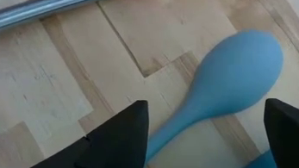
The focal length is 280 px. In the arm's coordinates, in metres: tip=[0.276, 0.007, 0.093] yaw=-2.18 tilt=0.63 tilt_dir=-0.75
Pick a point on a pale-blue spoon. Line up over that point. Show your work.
Pale-blue spoon: pixel (223, 82)
Spot straight below the gripper: (185, 127)
Error right in the image ≈ 0.029 m
Error up in the image ≈ 0.034 m
Image right, in the arm's axes = (cos(yaw), sin(yaw)) = (cos(-2.18), sin(-2.18)) = (-0.572, -0.820)
Image up, in the arm's axes = (-sin(yaw), cos(yaw)) = (0.820, -0.572)
Move = error right × image right + error up × image up = 0.029 × (-0.572, -0.820) + 0.034 × (0.820, -0.572) = (0.011, -0.043) m
New position = tip + move = (0.276, 0.007) + (0.011, -0.043) = (0.287, -0.036) m
Distance to move = √(0.011² + (-0.043)²) = 0.044 m
Lined up already (within 0.02 m)? 0.044 ≥ 0.02, so no
